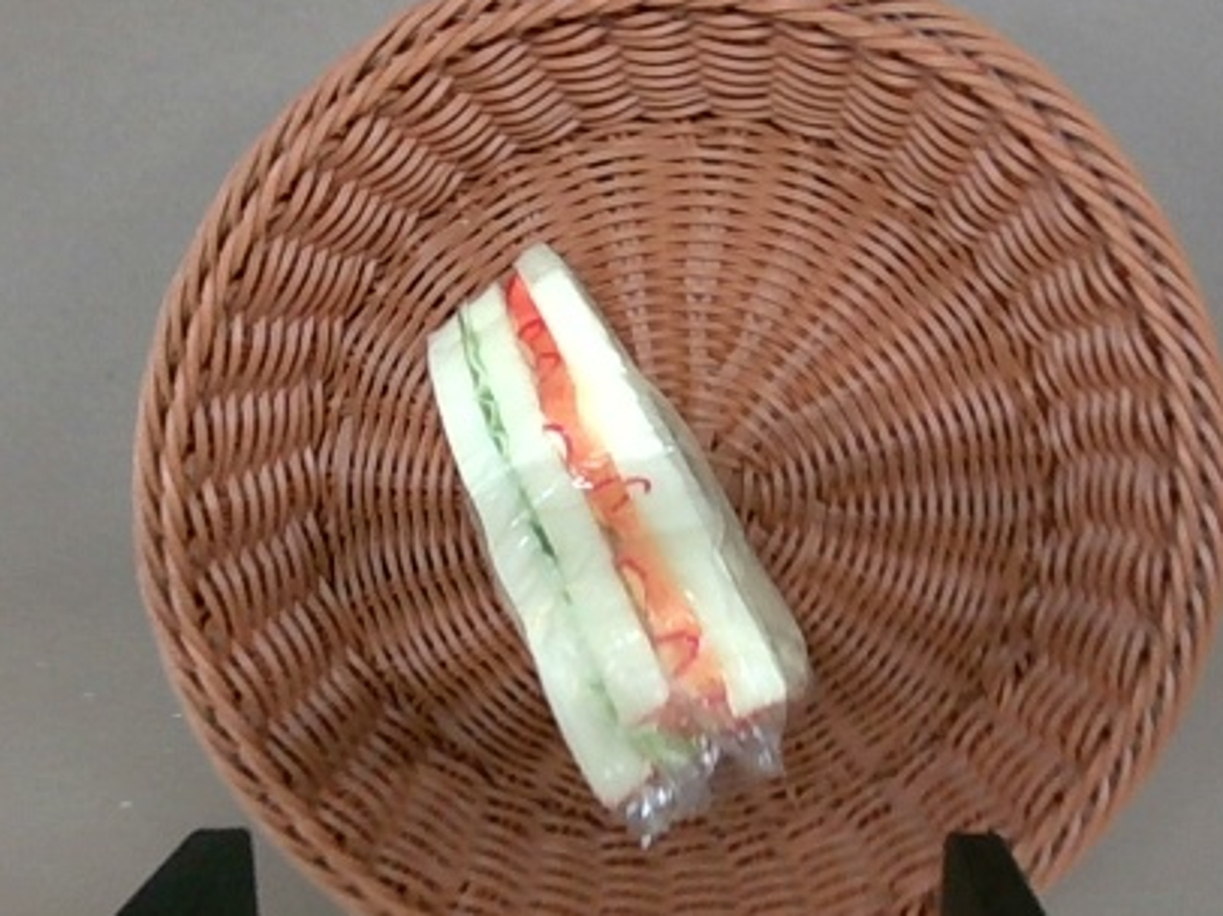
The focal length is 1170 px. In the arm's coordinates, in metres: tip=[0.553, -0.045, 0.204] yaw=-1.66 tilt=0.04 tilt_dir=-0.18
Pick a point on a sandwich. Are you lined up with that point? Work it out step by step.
Sandwich: pixel (609, 540)
Going straight down, the gripper lands at: (633, 677)
Gap right in the image ≈ -0.006 m
Gap up in the image ≈ 0.025 m
Image right, in the arm's axes = (cos(yaw), sin(yaw)) = (cos(-1.66), sin(-1.66)) = (-0.089, -0.996)
Image up, in the arm's axes = (-sin(yaw), cos(yaw)) = (0.996, -0.089)
Move = gap right * image right + gap up * image up = -0.006 * (-0.089, -0.996) + 0.025 * (0.996, -0.089) = (0.025, 0.004) m
Target = tip + move = (0.553, -0.045) + (0.025, 0.004) = (0.578, -0.041) m
Distance to move = sqrt(0.025^2 + 0.004^2) = 0.025 m
Lined up (within 0.02 m)? 0.025 >= 0.02, so no
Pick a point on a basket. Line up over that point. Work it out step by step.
Basket: pixel (989, 432)
Going straight down, the gripper lands at: (633, 677)
Gap right in the image ≈ 0.102 m
Gap up in the image ≈ 0.041 m
Image right, in the arm's axes = (cos(yaw), sin(yaw)) = (cos(-1.66), sin(-1.66)) = (-0.089, -0.996)
Image up, in the arm's axes = (-sin(yaw), cos(yaw)) = (0.996, -0.089)
Move = gap right * image right + gap up * image up = 0.102 * (-0.089, -0.996) + 0.041 * (0.996, -0.089) = (0.032, -0.105) m
Target = tip + move = (0.553, -0.045) + (0.032, -0.105) = (0.585, -0.150) m
Distance to move = sqrt(0.032^2 + (-0.105)^2) = 0.110 m
Lined up to begin with (within 0.02 m)? 0.110 >= 0.02, so no
